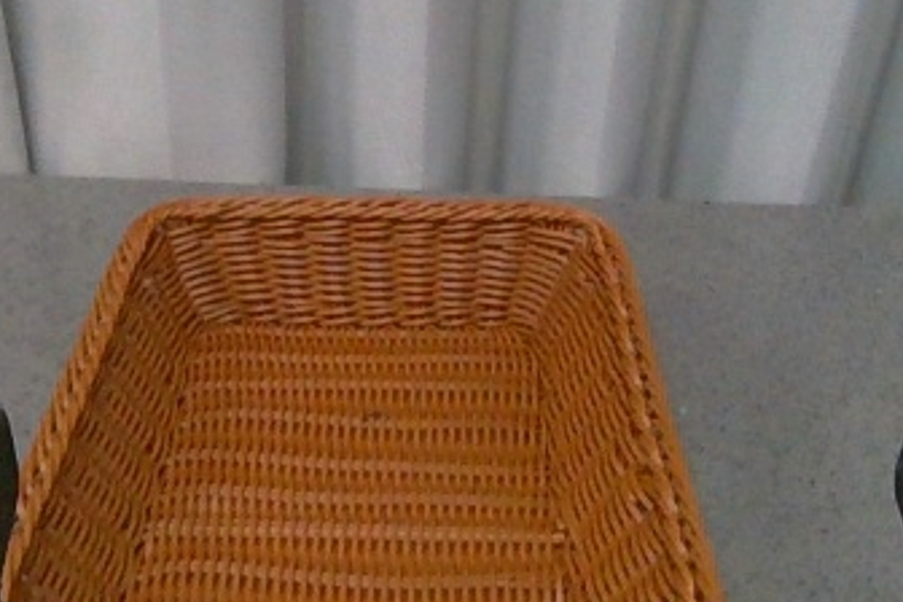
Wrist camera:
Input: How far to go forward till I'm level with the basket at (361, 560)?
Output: 21.9 cm
